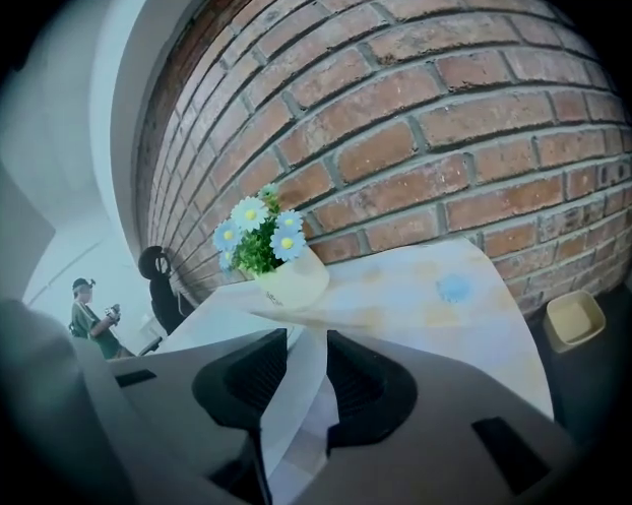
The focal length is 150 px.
Between pixel (325, 273) and pixel (185, 244), the one closer to the camera is pixel (325, 273).
Measured from the camera, the closer of pixel (379, 241) and pixel (306, 227) is pixel (379, 241).
Pixel (346, 345) has a depth from the camera of 8.2 cm.
The distance separating pixel (346, 345) and pixel (185, 244) is roughly 71.1 cm.
Straight-line distance, pixel (306, 227) to pixel (379, 241): 12.7 cm.
The camera sees pixel (360, 206) at a depth of 21.9 cm.
The distance from the camera to pixel (429, 267) is 16.9 cm.
